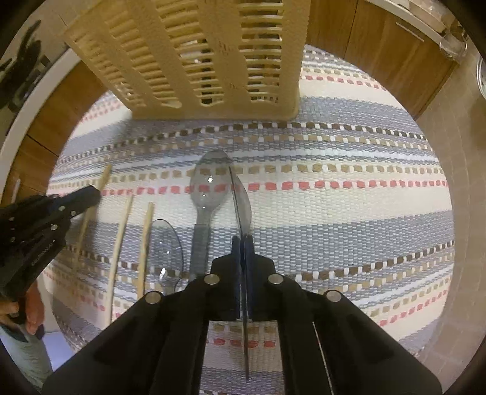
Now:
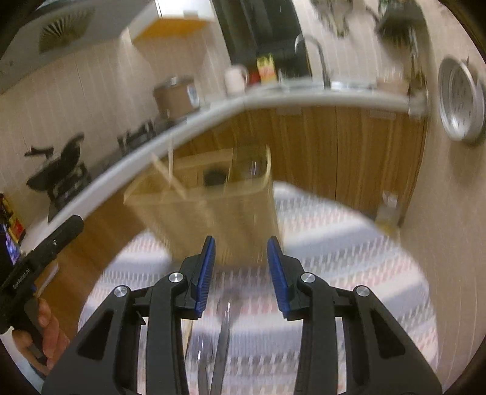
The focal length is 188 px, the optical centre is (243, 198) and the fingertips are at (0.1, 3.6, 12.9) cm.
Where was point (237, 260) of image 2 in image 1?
[229, 107]
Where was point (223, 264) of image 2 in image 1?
[205, 116]
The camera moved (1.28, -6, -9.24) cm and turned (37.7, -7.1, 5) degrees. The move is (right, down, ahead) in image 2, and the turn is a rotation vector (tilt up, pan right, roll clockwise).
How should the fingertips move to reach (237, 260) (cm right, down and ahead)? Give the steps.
Match in image 1: (229, 107)
Lens distortion: too large to triangulate
Depth ≈ 25.2 cm
Right of the camera ≈ -0.7 cm
Down from the camera ≈ 8.6 cm
Offset = (right, down, depth) − fingertips = (-0.7, 8.6, 25.2) − (0.1, 3.6, 12.9) = (-0.8, 5.0, 12.3) cm
Would the fingertips close on that exact spot? no
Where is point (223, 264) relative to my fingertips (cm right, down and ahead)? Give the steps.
Match in image 1: (205, 116)
Lens distortion: too large to triangulate
Depth ≈ 26.4 cm
Right of the camera ≈ -2.9 cm
Down from the camera ≈ 9.7 cm
Offset = (right, down, depth) − fingertips = (-2.9, 9.7, 26.4) − (0.1, 3.6, 12.9) = (-3.0, 6.1, 13.5) cm
Would the fingertips close on that exact spot? no
